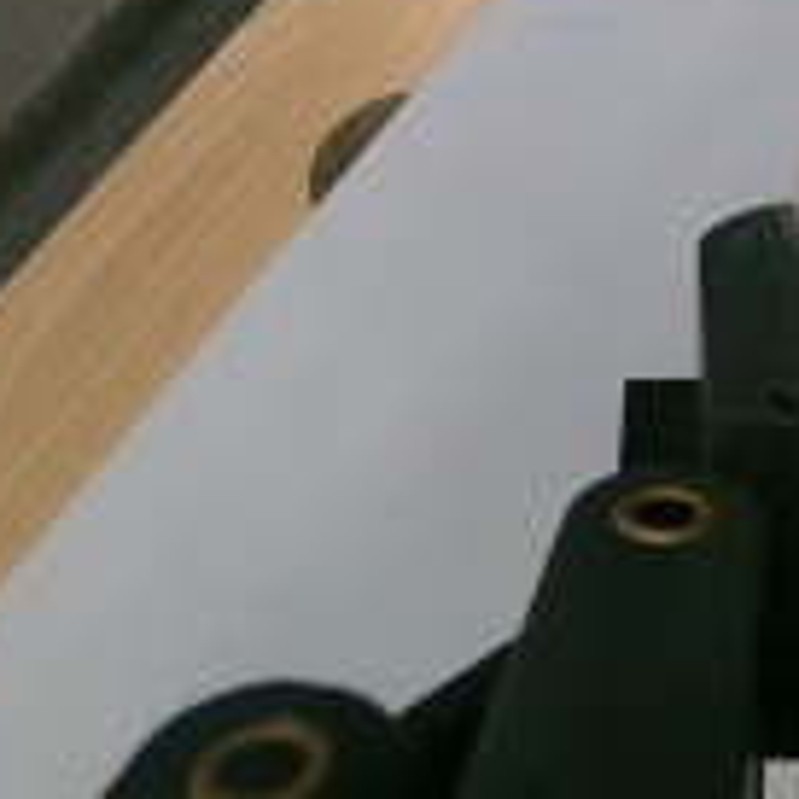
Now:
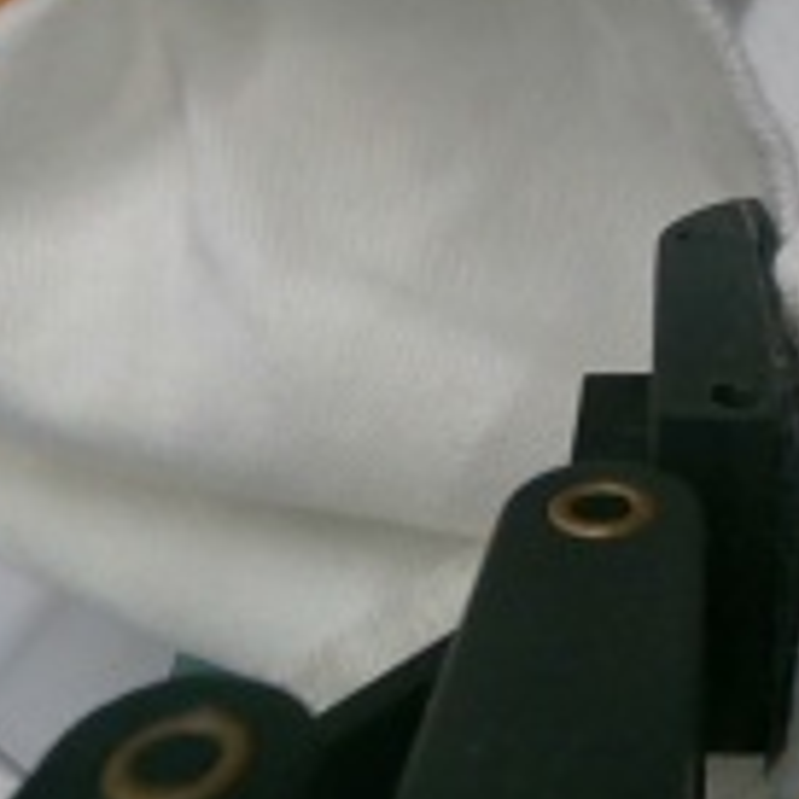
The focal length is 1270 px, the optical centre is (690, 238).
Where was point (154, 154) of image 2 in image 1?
out of view
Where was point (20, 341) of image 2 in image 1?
out of view
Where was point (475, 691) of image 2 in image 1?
on the gripper
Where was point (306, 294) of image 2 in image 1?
out of view
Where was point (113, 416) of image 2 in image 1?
out of view
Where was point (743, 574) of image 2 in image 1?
on the gripper
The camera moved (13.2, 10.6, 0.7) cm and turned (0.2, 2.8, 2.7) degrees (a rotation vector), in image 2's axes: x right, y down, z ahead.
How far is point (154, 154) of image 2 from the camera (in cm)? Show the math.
Same point in image 1: out of view, so can't triangulate
Depth by eye ~ 14.1 cm
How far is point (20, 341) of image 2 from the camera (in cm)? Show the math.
Same point in image 1: out of view, so can't triangulate
Depth by eye ~ 13.6 cm
